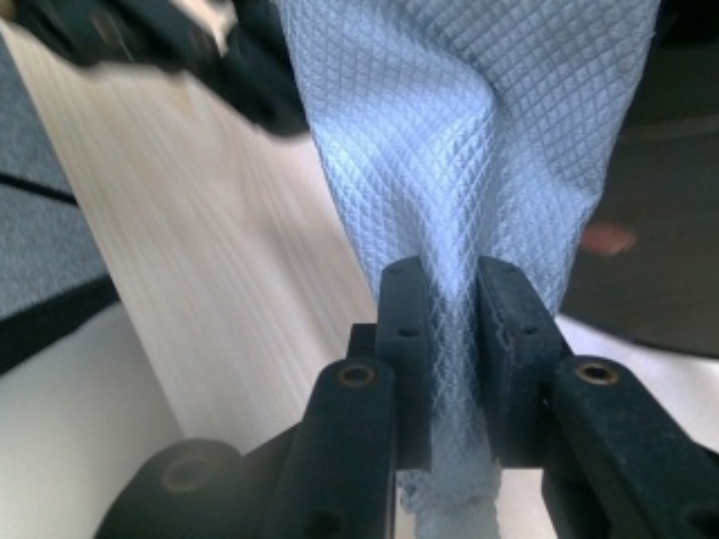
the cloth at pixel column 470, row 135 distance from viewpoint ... 88 millimetres
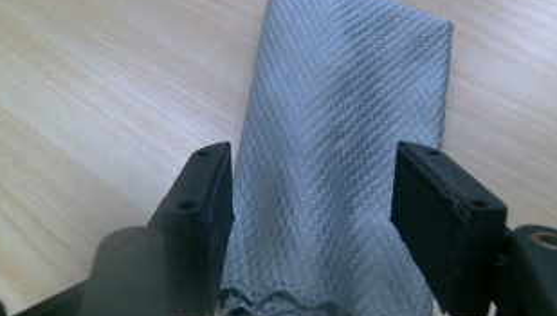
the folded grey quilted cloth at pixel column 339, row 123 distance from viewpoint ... 131 millimetres
